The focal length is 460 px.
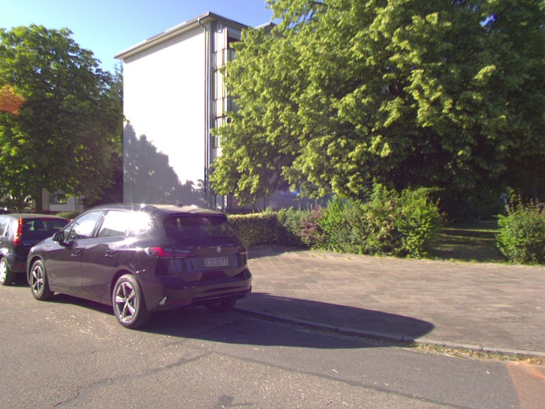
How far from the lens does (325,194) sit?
15.4m

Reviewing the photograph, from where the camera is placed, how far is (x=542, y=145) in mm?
14434

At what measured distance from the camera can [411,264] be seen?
1217cm

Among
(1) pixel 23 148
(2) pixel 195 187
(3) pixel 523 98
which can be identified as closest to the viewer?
(3) pixel 523 98

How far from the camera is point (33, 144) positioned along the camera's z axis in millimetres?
19864

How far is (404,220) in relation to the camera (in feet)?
44.2

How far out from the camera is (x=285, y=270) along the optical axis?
10.9m

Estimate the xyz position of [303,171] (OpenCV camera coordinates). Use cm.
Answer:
(94, -103, 1503)

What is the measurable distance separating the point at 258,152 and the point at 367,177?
4.79 meters

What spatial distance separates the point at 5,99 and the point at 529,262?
2157cm

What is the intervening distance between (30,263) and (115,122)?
1717cm

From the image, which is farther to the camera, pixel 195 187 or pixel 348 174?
pixel 195 187

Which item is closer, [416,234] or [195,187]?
[416,234]

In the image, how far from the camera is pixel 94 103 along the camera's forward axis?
2254 centimetres

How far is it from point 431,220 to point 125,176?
2366 cm

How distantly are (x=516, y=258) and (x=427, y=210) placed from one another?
2325mm

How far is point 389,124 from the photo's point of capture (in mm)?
14389

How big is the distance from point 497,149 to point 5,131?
1954cm

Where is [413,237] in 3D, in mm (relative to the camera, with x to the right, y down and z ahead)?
(3739, 866, 13276)

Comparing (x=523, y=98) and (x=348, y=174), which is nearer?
(x=348, y=174)

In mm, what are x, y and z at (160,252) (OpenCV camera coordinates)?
(-1343, 557, 5447)

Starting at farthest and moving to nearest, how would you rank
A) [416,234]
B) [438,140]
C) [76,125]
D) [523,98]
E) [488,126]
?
1. [76,125]
2. [523,98]
3. [438,140]
4. [488,126]
5. [416,234]

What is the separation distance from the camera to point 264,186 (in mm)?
17853
